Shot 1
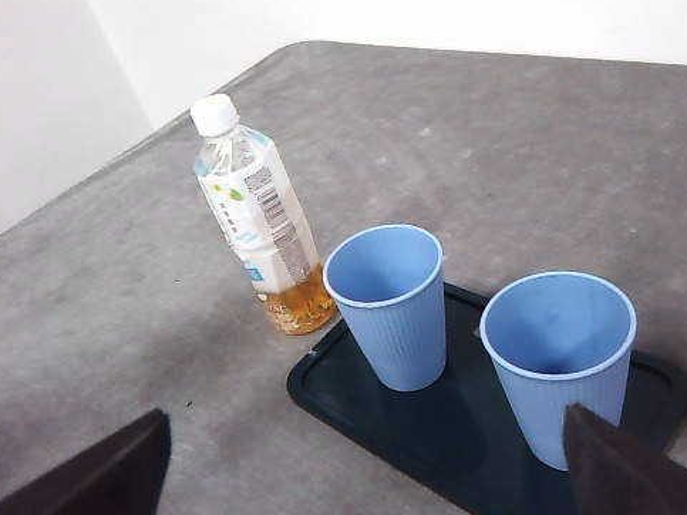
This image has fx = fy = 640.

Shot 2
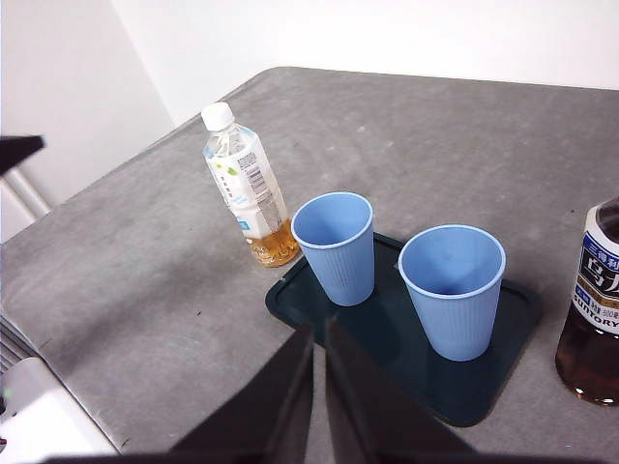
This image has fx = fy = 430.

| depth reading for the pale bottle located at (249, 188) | 468 millimeters |
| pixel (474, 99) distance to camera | 734 millimeters |
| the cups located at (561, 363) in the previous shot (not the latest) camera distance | 415 millimeters |
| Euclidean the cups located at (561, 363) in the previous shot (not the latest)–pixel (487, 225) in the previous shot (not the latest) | 214 millimeters |
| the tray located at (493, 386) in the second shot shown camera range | 378 millimeters |
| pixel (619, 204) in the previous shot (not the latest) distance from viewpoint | 573 millimeters |
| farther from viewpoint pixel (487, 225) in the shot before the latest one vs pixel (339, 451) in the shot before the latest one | pixel (487, 225) in the shot before the latest one |
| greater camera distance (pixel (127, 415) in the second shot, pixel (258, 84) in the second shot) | pixel (258, 84) in the second shot |
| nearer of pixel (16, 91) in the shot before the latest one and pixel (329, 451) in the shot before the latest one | pixel (329, 451) in the shot before the latest one |
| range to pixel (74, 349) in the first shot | 635 millimeters |
